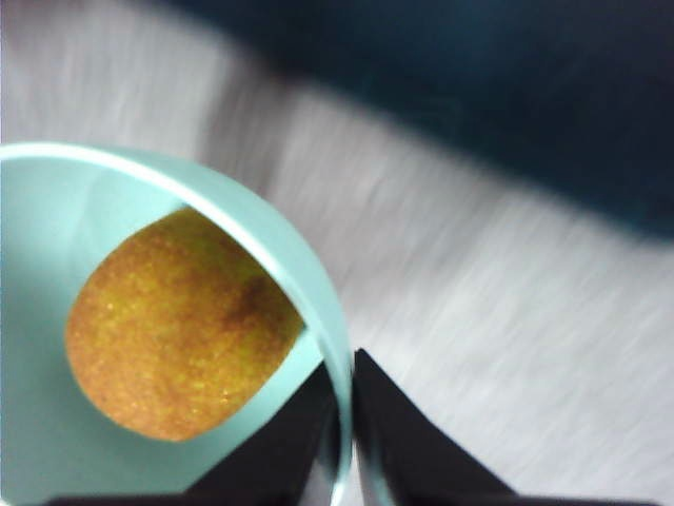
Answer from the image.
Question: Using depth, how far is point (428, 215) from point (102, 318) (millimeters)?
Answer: My estimate is 121mm.

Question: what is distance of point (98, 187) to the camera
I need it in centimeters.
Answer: Estimated at 13.3cm.

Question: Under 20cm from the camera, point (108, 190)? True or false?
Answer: True.

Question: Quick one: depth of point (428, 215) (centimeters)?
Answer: Roughly 18.9cm from the viewpoint.

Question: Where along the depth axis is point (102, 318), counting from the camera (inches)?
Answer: Estimated at 4.6in.

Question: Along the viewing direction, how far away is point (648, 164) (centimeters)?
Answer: Its depth is about 16.9cm.

